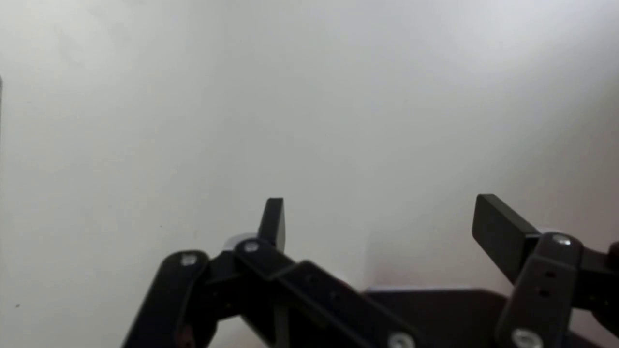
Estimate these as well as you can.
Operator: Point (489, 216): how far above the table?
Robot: 10.5 cm
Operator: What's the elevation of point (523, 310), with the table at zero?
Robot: 17.5 cm
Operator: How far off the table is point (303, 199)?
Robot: 0.0 cm
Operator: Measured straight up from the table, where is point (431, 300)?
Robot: 16.0 cm
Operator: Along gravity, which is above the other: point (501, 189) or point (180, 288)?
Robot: Point (180, 288)
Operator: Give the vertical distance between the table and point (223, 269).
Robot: 13.8 cm
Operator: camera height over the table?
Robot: 24.6 cm
